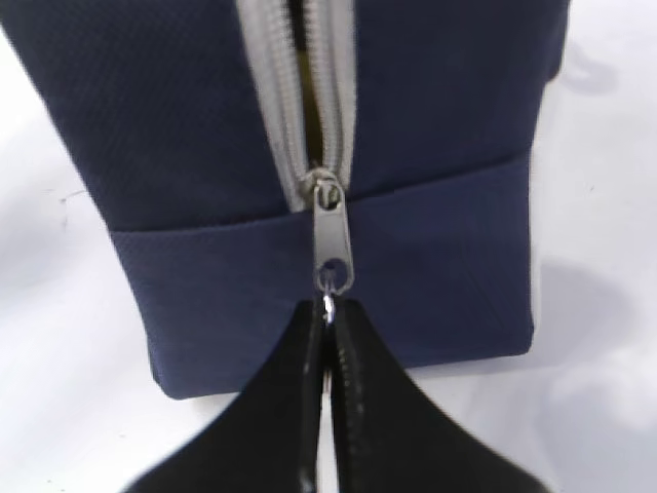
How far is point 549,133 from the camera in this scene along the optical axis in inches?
11.21

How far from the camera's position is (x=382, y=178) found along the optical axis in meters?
0.123

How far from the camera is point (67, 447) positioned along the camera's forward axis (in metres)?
0.191

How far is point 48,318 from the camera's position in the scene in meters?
0.232

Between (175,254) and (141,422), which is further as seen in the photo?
(141,422)

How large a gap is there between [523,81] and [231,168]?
68 millimetres

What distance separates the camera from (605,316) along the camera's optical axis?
0.664 ft

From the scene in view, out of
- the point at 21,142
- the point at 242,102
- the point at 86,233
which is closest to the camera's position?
the point at 242,102

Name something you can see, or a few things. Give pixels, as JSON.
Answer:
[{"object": "grey zipper", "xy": [334, 236]}, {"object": "slider", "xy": [326, 194]}]

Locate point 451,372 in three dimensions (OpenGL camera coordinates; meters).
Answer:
(0.046, -0.056, -0.194)

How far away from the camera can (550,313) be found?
0.676 feet

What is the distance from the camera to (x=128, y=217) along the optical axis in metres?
0.124

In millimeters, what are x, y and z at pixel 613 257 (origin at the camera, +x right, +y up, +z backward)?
(123, -13, -221)

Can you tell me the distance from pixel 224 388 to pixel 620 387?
0.141m

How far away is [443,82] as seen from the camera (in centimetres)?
10.8

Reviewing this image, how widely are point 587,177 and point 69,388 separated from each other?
0.848ft

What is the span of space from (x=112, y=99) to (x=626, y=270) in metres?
0.209

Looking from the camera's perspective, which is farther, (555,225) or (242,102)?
(555,225)
